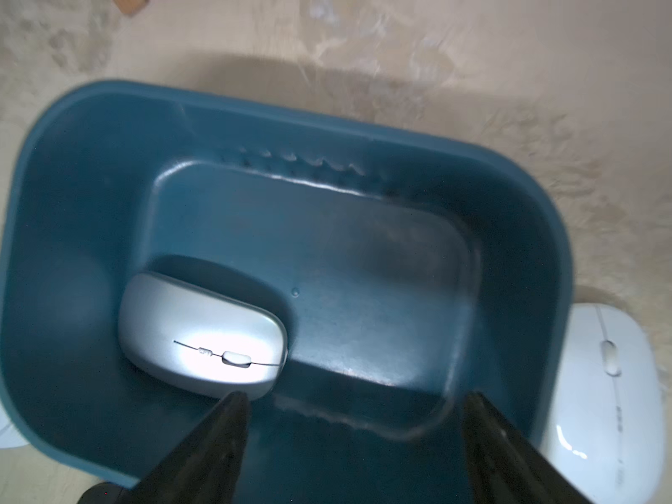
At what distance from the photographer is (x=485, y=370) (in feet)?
0.48

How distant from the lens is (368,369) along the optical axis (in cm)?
18.0

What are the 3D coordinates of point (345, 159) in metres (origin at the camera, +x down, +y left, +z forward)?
(-0.043, -0.005, 0.140)

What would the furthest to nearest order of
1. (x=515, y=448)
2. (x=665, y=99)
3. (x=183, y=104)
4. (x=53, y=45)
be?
(x=53, y=45), (x=665, y=99), (x=183, y=104), (x=515, y=448)

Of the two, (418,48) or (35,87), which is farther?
(35,87)

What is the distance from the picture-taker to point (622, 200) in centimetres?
15.4

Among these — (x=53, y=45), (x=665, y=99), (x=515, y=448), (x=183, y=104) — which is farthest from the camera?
(x=53, y=45)

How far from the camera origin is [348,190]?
177 mm

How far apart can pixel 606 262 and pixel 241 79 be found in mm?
252

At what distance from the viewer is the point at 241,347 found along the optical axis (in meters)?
0.17

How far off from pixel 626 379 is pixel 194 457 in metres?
0.19

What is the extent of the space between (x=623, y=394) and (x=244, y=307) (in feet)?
0.68

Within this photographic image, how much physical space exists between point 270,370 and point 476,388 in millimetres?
120

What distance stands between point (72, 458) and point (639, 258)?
1.017ft

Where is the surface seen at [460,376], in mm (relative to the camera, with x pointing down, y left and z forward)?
(70, -76, 166)

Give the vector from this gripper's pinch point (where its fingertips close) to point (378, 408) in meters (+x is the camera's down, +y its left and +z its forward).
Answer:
(0.042, -0.020, 0.083)

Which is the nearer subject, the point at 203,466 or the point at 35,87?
the point at 203,466

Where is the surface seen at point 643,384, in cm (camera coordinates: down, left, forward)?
(6.4, -15.9, 13.5)

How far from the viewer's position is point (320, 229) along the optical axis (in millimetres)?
183

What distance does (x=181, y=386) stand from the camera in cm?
17.9

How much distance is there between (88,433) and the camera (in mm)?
150

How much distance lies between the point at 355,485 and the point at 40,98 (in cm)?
31.7

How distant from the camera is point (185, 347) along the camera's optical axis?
17.5 centimetres

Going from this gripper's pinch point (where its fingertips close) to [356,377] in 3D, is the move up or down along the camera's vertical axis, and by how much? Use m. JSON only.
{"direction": "down", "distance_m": 0.025}

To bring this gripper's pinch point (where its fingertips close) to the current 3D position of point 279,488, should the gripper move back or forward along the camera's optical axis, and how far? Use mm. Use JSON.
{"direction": "forward", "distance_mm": 44}

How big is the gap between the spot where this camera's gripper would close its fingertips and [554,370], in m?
0.08

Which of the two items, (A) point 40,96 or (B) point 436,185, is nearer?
(B) point 436,185
